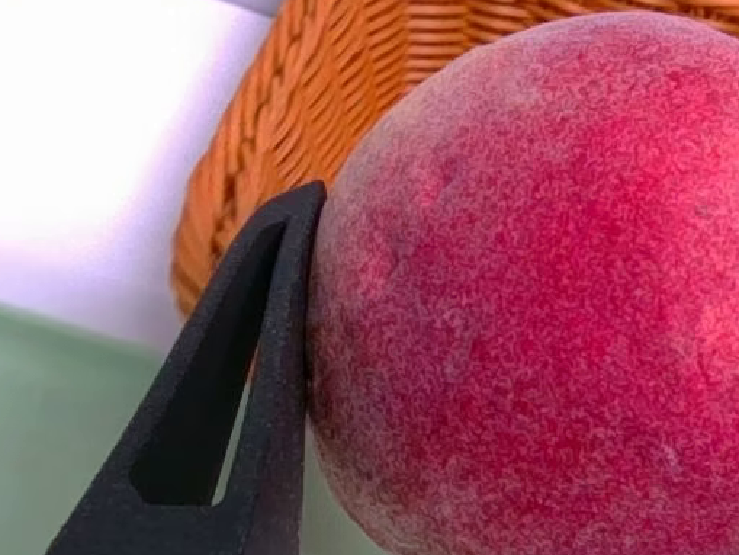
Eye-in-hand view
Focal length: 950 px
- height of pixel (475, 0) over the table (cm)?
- Its height is 6.1 cm.
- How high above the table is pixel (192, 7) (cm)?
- It's 0.0 cm up.
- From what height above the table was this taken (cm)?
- It's 27.0 cm up.
